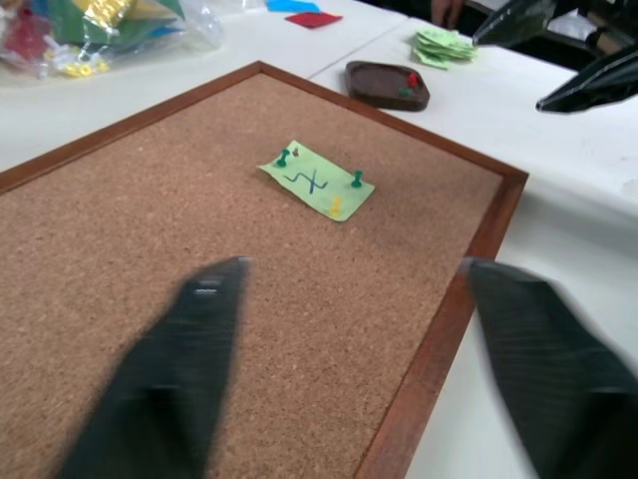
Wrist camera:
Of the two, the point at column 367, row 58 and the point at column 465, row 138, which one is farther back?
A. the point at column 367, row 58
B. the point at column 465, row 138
A
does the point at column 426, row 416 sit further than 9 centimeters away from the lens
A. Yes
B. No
A
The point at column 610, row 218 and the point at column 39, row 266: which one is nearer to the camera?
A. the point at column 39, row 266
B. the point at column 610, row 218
A
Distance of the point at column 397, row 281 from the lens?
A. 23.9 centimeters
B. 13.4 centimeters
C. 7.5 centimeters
A
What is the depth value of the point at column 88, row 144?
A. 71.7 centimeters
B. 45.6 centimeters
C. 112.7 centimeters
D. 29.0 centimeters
D
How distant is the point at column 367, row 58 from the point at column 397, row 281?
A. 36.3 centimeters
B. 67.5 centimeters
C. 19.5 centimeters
A
